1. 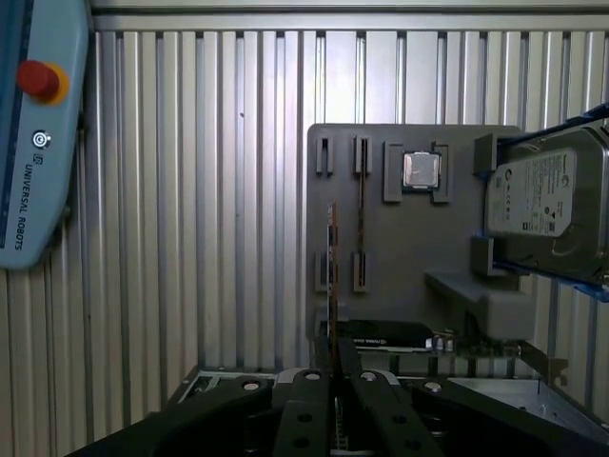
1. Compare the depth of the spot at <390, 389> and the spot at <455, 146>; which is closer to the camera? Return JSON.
{"value": "spot at <390, 389>"}
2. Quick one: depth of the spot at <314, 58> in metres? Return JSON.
{"value_m": 0.364}
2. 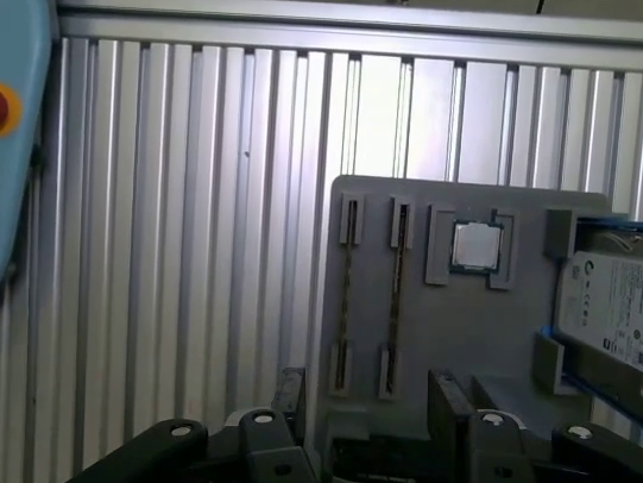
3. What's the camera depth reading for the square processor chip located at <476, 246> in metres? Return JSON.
{"value_m": 0.333}
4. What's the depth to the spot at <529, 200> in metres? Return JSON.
{"value_m": 0.341}
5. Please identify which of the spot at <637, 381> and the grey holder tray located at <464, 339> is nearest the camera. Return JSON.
{"value": "spot at <637, 381>"}
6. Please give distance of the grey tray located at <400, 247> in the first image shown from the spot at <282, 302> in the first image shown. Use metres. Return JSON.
{"value_m": 0.129}
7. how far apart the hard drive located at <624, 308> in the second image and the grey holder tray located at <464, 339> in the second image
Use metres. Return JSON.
{"value_m": 0.116}
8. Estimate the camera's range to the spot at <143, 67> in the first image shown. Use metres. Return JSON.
{"value_m": 0.368}
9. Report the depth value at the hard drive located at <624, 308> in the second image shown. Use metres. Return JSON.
{"value_m": 0.261}
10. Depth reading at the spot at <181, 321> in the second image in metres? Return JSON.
{"value_m": 0.366}
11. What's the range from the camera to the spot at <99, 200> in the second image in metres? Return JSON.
{"value_m": 0.362}
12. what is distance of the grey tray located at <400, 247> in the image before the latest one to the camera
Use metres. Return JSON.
{"value_m": 0.366}
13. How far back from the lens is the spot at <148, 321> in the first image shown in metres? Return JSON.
{"value_m": 0.381}
